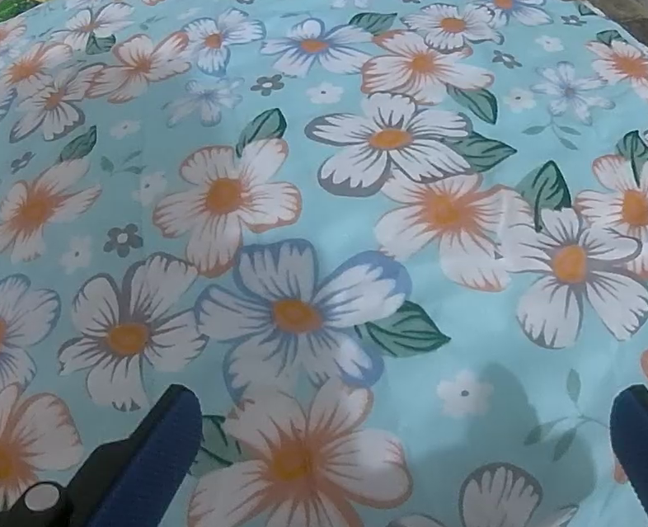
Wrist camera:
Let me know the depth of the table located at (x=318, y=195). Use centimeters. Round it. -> 22 centimeters.
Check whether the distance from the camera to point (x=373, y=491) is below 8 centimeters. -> No.
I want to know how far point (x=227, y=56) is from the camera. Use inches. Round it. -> 12 inches.
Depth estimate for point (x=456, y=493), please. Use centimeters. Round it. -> 14 centimeters.
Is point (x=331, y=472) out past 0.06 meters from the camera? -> Yes.
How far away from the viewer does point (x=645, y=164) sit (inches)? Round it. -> 9 inches.
